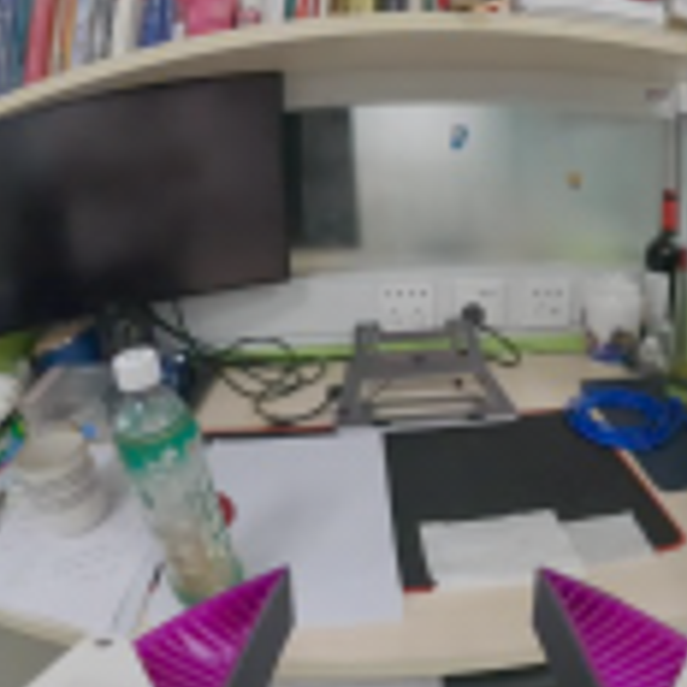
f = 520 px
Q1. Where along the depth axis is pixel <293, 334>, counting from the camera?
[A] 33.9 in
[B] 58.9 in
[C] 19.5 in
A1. A

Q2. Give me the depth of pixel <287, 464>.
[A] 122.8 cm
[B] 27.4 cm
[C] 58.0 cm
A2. C

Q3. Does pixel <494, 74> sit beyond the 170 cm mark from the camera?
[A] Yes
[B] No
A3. B

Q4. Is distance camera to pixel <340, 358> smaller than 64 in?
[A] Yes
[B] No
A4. A

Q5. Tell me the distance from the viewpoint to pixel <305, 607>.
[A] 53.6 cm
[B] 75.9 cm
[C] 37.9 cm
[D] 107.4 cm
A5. C

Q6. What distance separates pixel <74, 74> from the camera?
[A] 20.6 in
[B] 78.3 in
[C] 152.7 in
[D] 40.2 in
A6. A

